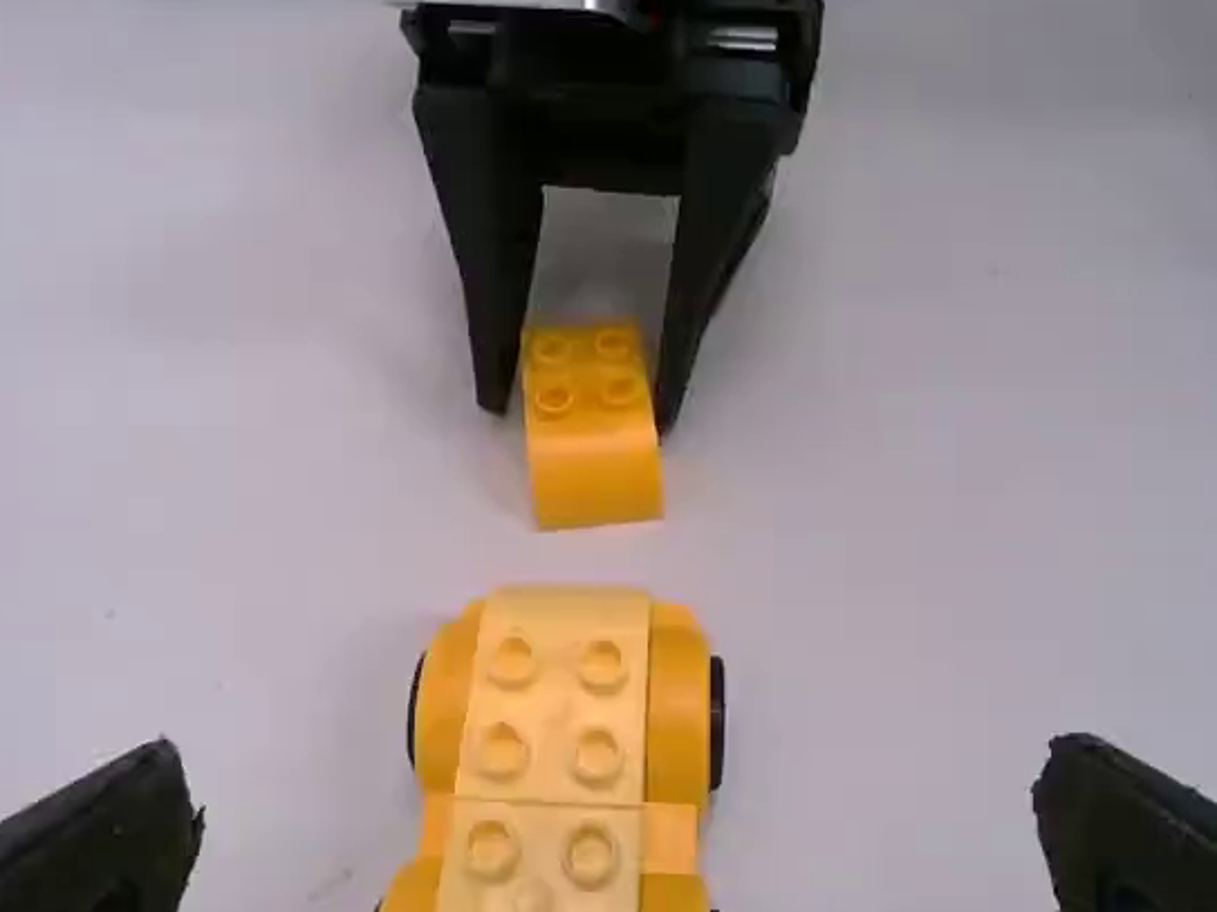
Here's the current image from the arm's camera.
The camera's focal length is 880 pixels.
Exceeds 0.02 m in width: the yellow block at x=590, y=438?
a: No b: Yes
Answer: b
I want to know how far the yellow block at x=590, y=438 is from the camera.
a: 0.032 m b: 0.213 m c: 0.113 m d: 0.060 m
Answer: b
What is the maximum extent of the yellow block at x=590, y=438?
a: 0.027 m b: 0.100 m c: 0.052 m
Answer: c
